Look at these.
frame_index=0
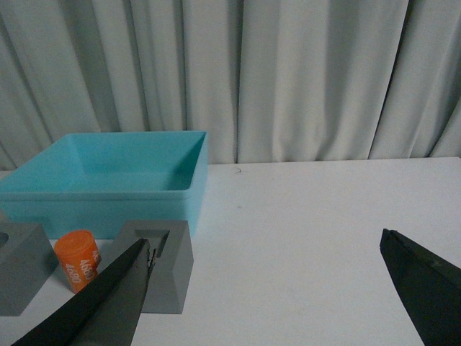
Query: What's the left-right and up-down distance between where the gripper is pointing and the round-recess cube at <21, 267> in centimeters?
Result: left 28.1 cm; down 21.7 cm
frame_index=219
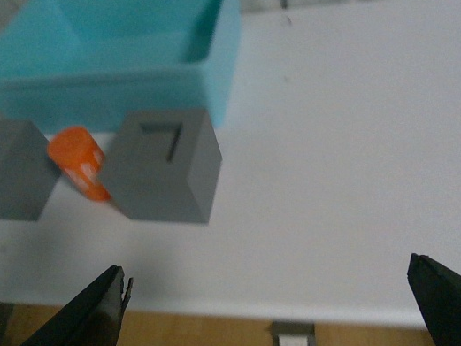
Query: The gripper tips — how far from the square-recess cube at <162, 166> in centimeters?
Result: 23.3 cm
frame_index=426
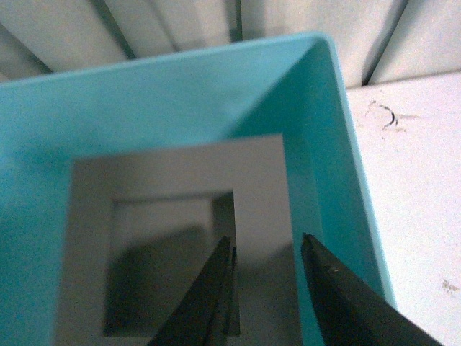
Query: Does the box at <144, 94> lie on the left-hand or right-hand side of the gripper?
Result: left
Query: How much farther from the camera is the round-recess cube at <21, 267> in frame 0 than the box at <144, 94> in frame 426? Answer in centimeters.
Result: 16.3 cm
